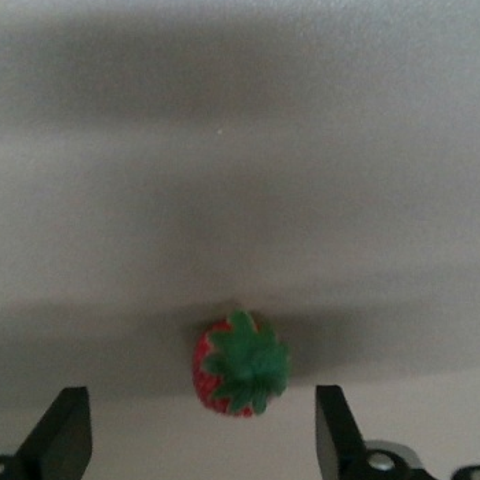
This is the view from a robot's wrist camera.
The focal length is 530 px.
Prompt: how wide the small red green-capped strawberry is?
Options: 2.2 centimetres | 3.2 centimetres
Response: 3.2 centimetres

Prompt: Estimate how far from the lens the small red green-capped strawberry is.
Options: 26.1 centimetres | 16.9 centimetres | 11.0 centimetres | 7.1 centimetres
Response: 16.9 centimetres

